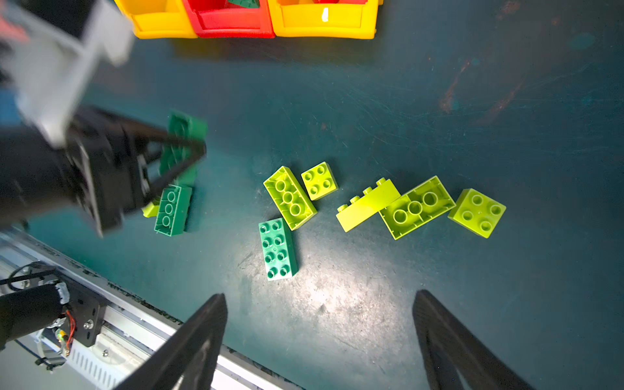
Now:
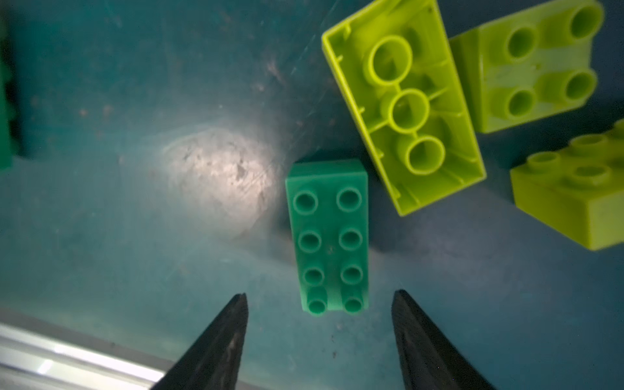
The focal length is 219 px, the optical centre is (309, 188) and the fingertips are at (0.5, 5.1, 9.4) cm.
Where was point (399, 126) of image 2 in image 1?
[286, 202]
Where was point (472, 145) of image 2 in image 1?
[309, 204]
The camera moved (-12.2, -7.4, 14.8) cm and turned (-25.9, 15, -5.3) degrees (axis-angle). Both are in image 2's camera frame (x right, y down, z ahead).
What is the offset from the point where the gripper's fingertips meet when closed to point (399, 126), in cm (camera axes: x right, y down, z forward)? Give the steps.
Same point in image 1: (286, 202)
Lens distortion: small
Corrected for the turn = (286, 202) rotated by (25.9, -15, 5.3) degrees = (223, 90)
Disparity in x = 223 - 399 = -176 px
Pixels from centre = 223 - 309 = -86 px
Depth = (focal length · move right - pixels from centre · move ahead) / disparity = (219 · (-12.2) - (-86) · 14.8) / (-176) = (-2671.8 - (-1272.8)) / (-176) = -1399 / (-176) = 7.9 cm
Right of the camera ≈ 3.3 cm
Down from the camera ≈ -2.1 cm
From the fingertips = (right, down, depth) - fingertips = (3.3, -2.1, 7.9) - (0.5, 5.1, 9.4) = (2.8, -7.2, -1.5) cm
Is that point where the fingertips would close? no
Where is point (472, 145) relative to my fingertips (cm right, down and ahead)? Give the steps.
Same point in image 1: (309, 204)
Lens distortion: small
Corrected for the turn = (309, 204) rotated by (25.9, -15, 5.3) degrees = (250, 96)
Disparity in x = 250 - 472 = -222 px
Pixels from centre = 250 - 309 = -59 px
Depth = (focal length · move right - pixels from centre · move ahead) / disparity = (219 · (-12.2) - (-59) · 14.8) / (-222) = (-2671.8 - (-873.2)) / (-222) = -1798.6 / (-222) = 8.1 cm
Right of the camera = (x - centre x) · depth / focal length = (472 - 309) · 8.1 / 219 = 6.0 cm
Down from the camera = (y - centre y) · depth / focal length = (145 - 188) · 8.1 / 219 = -1.6 cm
From the fingertips = (right, down, depth) - fingertips = (6.0, -1.6, 8.1) - (0.5, 5.1, 9.4) = (5.5, -6.7, -1.3) cm
Is that point where the fingertips would close? no
